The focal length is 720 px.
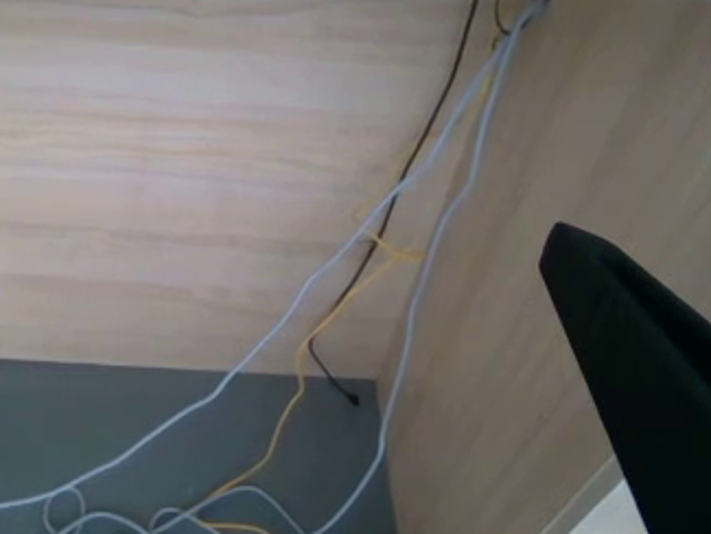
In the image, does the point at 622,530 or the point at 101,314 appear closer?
the point at 622,530

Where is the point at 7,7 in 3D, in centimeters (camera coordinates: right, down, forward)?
(-38.0, -28.7, 76.2)

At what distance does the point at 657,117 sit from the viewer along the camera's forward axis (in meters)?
0.620

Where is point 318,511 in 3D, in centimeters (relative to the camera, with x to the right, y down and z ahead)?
(-5.7, 37.4, 112.9)

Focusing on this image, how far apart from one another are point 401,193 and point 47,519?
69.5 centimetres

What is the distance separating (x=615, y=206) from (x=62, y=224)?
2.299 ft

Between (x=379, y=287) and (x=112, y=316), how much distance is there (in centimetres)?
42.3

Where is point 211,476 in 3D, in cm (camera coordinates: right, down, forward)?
(-22.2, 32.7, 112.3)

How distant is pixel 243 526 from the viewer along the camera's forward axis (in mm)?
1085

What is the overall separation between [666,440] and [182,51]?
81.3 cm

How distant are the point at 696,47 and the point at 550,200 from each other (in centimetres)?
21.1

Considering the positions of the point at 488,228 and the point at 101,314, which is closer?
the point at 488,228

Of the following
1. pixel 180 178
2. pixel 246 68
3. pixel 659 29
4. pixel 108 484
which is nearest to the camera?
pixel 659 29

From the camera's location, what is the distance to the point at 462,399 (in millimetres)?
941

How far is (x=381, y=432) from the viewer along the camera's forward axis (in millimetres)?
1233

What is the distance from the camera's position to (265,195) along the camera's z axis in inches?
39.10

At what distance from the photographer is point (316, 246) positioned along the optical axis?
3.516ft

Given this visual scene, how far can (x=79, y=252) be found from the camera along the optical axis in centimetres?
102.8

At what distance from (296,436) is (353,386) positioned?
0.465 feet

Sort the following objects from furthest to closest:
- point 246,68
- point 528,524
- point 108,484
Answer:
1. point 108,484
2. point 246,68
3. point 528,524

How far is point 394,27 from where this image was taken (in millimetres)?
845

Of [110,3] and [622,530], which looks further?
[110,3]

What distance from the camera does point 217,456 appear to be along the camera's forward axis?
1147mm
